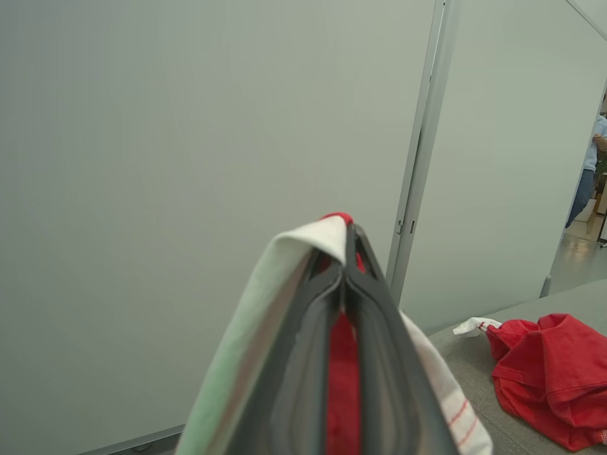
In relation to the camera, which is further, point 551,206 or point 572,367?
point 551,206

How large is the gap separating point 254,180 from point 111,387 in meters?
0.442

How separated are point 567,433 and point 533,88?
901mm

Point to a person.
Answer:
(588,170)

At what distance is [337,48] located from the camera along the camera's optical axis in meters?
0.558

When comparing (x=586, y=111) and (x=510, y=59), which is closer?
(x=510, y=59)

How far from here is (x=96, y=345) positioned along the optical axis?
1.760 ft

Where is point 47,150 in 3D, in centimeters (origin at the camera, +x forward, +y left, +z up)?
(42.7, 33.9, 10.2)

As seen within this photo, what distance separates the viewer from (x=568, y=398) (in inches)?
13.05

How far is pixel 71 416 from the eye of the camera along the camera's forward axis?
55.1 centimetres

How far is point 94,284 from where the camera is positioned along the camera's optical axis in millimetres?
507

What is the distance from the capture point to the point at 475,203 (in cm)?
88.1

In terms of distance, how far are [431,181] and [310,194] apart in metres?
0.356

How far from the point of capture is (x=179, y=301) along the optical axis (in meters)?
0.577

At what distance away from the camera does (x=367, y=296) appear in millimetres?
75

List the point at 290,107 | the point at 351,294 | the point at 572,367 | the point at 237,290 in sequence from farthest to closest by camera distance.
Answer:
the point at 237,290 → the point at 290,107 → the point at 572,367 → the point at 351,294

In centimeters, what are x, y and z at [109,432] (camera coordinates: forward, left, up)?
(59.1, 35.3, -37.6)

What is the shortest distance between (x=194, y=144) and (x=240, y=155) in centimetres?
7.6
